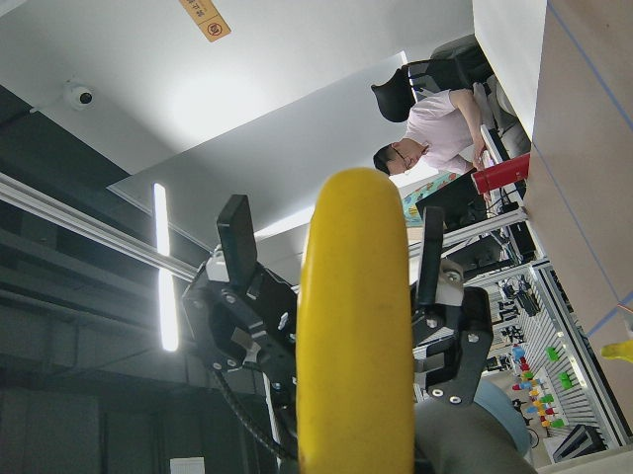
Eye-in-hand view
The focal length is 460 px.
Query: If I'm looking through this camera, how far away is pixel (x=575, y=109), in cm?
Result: approximately 73.8 cm
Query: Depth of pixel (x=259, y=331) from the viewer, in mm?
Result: approximately 238 mm
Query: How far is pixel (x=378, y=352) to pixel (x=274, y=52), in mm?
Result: approximately 3092 mm
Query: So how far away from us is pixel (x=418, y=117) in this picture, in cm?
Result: approximately 244.7 cm
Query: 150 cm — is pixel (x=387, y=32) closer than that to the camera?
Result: nope
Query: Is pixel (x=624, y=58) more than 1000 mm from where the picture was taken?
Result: nope
